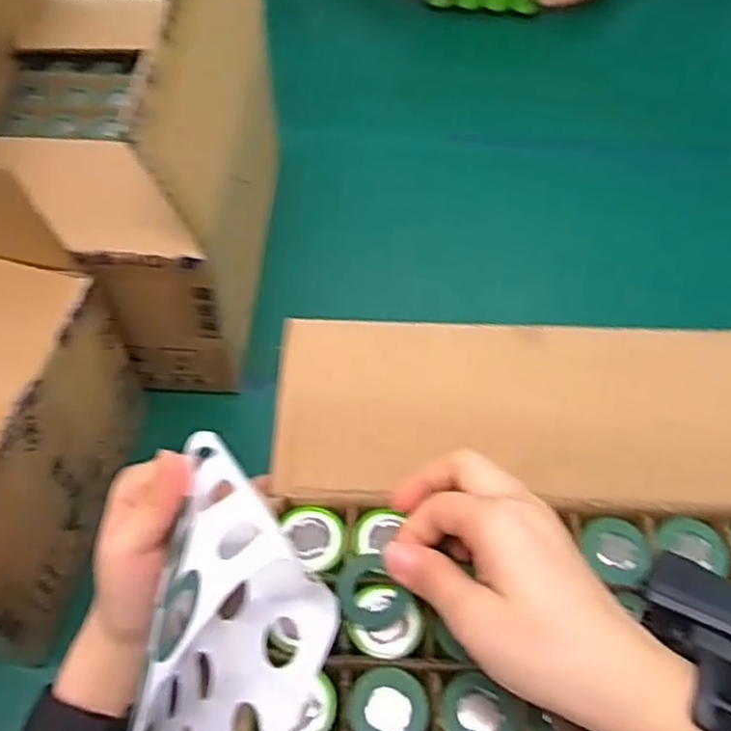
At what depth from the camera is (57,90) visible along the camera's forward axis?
0.56 meters

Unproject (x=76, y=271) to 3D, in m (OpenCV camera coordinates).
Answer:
(-0.173, -0.057, 0.442)

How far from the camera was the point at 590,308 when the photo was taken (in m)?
0.76

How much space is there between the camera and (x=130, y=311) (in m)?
0.48

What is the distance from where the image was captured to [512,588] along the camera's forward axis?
276mm

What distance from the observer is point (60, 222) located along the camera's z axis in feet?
1.50

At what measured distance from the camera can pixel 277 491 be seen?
1.191 feet

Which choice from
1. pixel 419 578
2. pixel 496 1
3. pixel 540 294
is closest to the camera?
pixel 419 578

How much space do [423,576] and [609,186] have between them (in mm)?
622

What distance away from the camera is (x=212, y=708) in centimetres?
29.5

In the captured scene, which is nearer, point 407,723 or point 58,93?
point 407,723

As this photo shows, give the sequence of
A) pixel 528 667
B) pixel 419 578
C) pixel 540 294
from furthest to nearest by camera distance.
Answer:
pixel 540 294 > pixel 419 578 > pixel 528 667

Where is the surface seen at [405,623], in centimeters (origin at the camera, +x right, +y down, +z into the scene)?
(1.8, 11.5, 33.2)

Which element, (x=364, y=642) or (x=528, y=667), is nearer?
(x=528, y=667)

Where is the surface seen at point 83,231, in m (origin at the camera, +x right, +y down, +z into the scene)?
(-0.177, -0.084, 0.463)

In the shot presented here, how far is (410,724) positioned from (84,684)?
0.498 ft

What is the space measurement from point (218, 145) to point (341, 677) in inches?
13.36

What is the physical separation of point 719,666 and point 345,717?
147mm

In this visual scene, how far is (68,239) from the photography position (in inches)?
17.84

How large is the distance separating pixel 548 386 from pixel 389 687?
0.546 feet

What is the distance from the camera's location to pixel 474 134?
0.85m

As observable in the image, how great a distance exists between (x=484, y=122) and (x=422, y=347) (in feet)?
1.82

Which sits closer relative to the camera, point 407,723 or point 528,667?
point 528,667
